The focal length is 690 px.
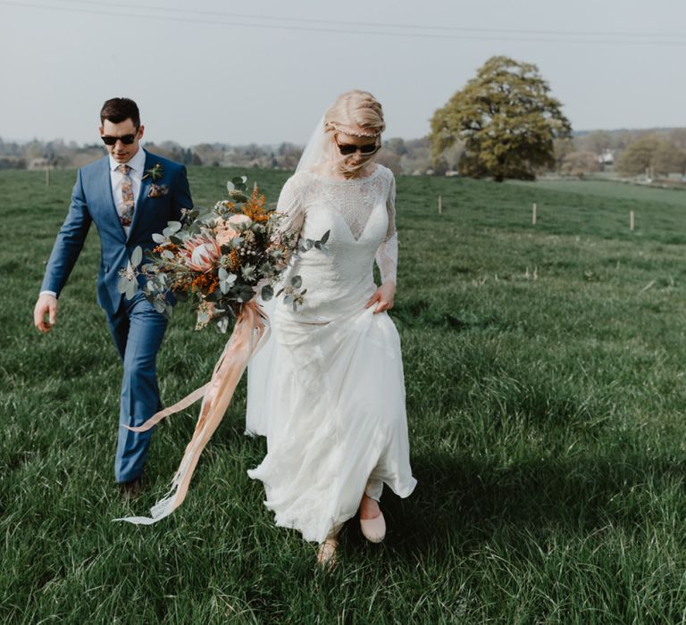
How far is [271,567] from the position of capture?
322 cm

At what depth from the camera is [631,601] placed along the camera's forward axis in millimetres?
2846

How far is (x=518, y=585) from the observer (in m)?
3.05

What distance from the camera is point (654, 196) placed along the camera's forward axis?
5062 centimetres

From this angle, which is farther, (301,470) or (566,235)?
(566,235)

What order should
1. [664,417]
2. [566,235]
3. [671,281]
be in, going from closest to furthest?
[664,417] → [671,281] → [566,235]

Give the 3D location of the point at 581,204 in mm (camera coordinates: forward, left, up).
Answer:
(40844, -14154, 6453)

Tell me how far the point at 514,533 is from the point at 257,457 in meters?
1.63

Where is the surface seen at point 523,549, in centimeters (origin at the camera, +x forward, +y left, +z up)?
(339, -89, -117)

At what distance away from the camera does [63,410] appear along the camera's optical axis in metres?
5.28

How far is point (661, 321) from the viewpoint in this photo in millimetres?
8805

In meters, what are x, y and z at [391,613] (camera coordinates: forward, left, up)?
(2.99, -0.21, -1.31)

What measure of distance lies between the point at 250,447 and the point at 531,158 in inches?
2204

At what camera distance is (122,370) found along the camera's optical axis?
20.9 ft

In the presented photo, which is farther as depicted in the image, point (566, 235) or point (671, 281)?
point (566, 235)

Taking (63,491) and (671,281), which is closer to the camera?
(63,491)

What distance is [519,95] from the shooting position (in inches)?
2244

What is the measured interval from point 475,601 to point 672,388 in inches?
146

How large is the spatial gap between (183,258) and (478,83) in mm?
59580

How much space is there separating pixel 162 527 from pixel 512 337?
4980mm

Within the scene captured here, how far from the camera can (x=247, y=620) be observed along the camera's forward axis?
2867 mm

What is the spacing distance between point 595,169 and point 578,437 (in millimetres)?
76597

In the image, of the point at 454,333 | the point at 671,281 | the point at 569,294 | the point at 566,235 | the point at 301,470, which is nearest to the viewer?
the point at 301,470
